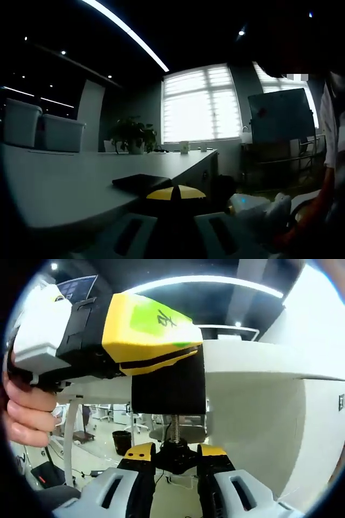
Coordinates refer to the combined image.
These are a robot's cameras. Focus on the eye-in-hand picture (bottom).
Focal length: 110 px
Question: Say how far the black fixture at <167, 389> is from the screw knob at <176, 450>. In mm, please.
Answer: 57

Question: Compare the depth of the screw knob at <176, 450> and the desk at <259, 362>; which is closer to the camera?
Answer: desk

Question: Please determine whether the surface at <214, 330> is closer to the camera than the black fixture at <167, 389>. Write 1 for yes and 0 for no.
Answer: 0

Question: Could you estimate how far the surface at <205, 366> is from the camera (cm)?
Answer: 7.2

